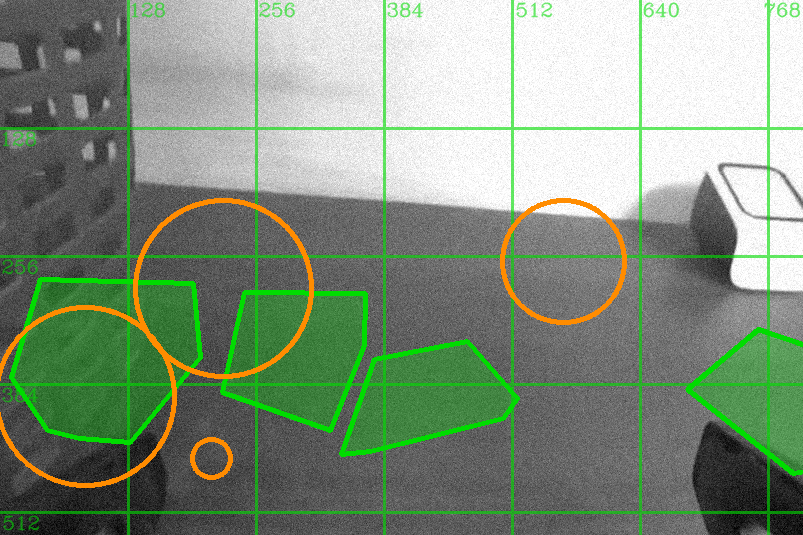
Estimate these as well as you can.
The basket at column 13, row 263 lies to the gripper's left.
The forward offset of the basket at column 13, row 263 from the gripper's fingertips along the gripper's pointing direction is 99 millimetres.
